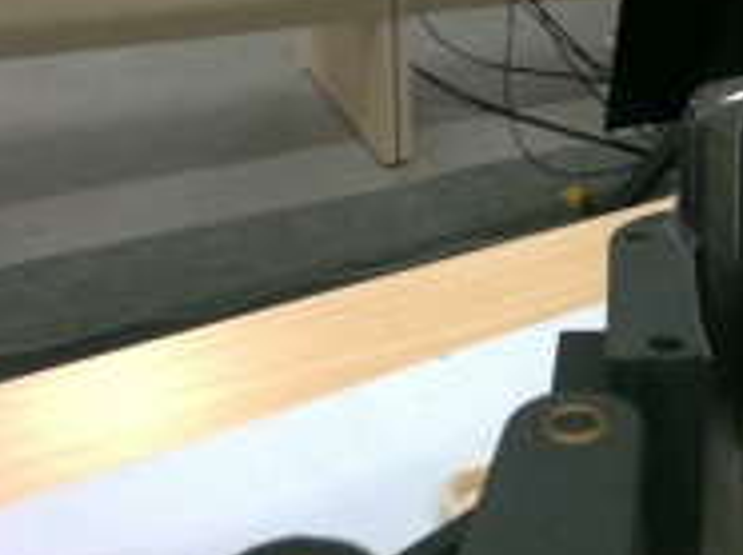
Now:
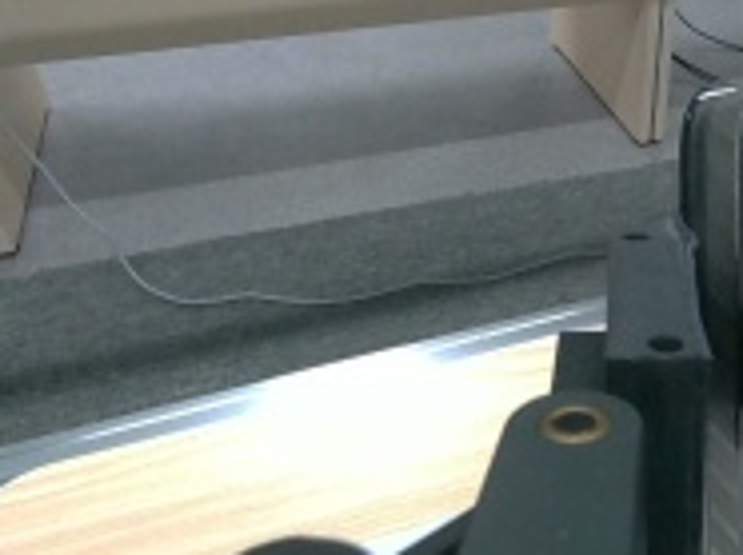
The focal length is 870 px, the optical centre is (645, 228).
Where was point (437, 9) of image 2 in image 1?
[143, 33]
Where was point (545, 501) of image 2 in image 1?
on the gripper
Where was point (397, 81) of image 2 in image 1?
[123, 109]
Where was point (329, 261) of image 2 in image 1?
[27, 306]
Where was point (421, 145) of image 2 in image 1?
[146, 176]
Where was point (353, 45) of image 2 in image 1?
[74, 72]
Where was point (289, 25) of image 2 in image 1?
out of view
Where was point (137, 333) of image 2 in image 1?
out of view
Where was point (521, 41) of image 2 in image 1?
[267, 64]
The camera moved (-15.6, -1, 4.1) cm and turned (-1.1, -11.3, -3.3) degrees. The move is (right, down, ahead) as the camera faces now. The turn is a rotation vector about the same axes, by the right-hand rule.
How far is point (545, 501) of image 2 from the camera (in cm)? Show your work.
Match in image 1: it moves with the camera, so can't triangulate
Depth by eye ≈ 6.2 cm
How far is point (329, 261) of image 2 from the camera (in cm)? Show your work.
Match in image 1: (27, 306)
Lens distortion: too large to triangulate
Depth by eye ≈ 150.6 cm
